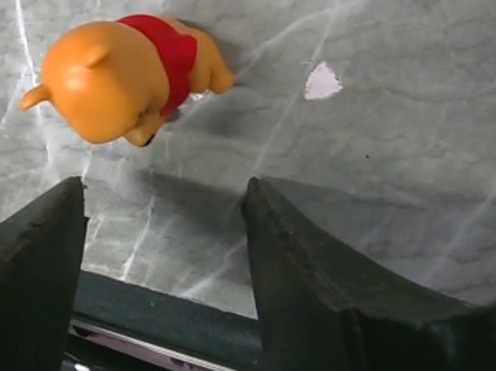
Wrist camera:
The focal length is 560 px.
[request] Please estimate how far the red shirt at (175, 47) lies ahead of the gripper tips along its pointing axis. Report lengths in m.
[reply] 0.009 m.
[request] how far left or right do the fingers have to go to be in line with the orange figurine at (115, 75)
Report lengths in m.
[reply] Left by 0.008 m.
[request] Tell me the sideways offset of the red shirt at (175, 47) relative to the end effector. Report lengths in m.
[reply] Right by 0.003 m.
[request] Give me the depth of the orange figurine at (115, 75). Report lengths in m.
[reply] 0.106 m.
